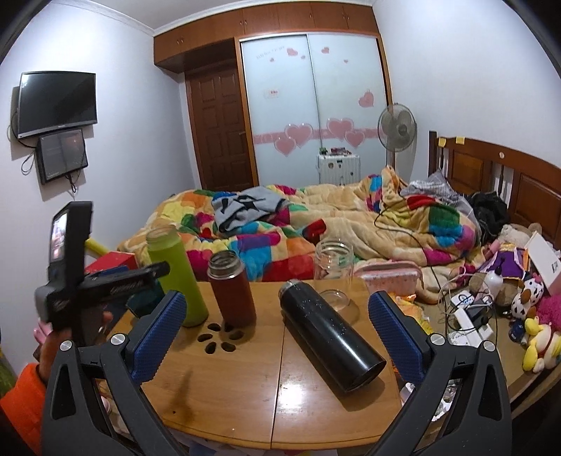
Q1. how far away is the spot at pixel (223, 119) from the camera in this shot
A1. 2.57 m.

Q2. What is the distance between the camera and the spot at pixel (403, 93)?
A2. 1.48 m.

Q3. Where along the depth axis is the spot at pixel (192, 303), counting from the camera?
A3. 0.33 m.

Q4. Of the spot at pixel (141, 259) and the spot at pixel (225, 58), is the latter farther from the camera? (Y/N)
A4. Y.

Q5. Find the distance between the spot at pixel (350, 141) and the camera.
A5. 2.02 m.

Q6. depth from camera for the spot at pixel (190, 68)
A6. 2.17 m.

